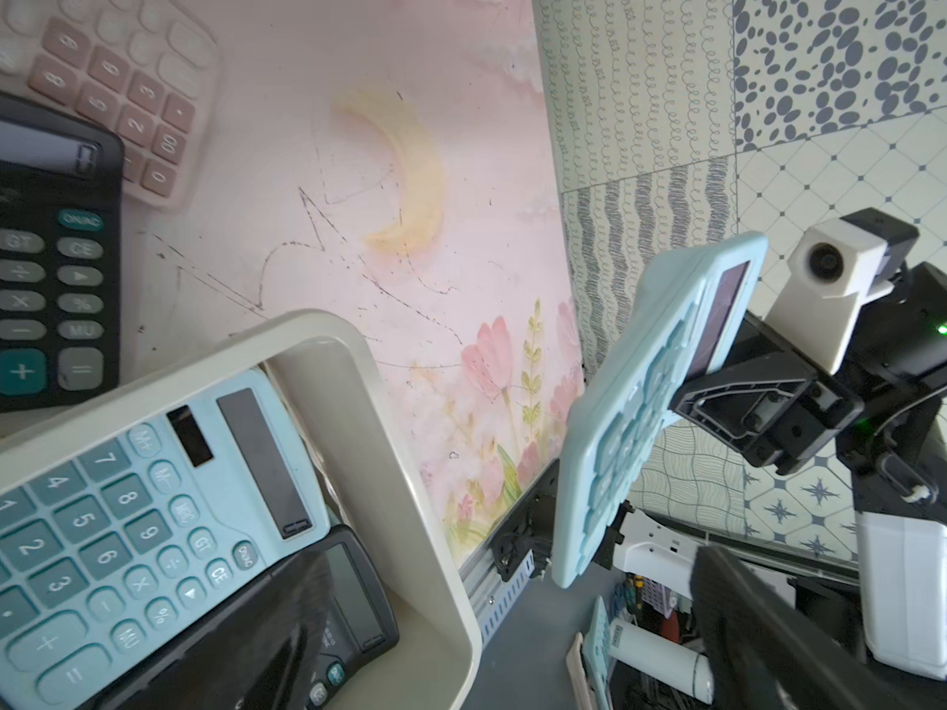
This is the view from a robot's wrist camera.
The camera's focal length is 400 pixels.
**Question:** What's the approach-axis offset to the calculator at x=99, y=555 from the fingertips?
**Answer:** approximately 69 millimetres

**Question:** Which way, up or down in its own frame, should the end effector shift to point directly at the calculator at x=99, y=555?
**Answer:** down

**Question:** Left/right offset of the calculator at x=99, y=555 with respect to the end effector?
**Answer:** left by 203 millimetres

